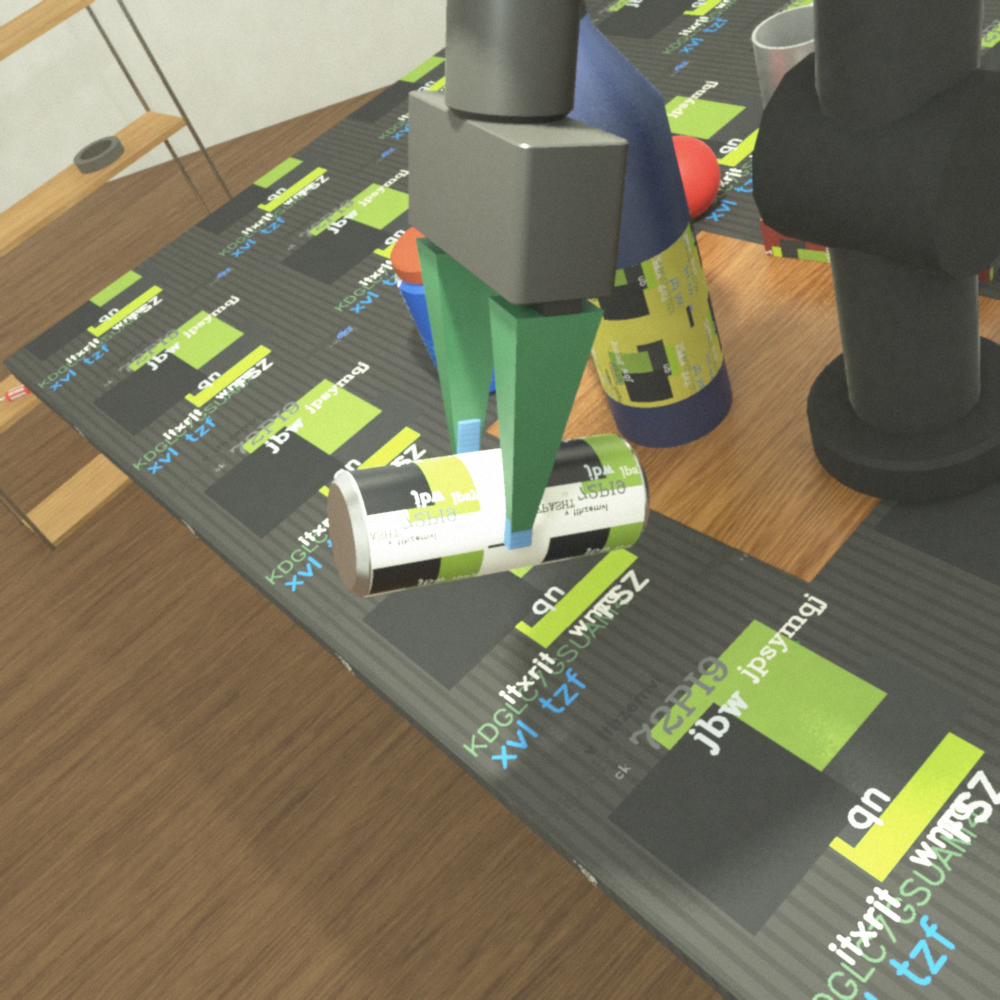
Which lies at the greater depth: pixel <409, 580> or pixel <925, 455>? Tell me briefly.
Pixel <925, 455>, by depth.

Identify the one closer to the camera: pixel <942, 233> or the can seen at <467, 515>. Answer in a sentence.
The can seen at <467, 515> is the nearer one.

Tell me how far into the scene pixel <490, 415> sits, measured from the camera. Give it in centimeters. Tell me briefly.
Close to 86.8 centimeters.

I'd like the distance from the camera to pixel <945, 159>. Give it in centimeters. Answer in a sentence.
The depth is 50.9 centimeters.

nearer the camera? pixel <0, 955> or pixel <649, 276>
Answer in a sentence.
Pixel <649, 276> sits closer.

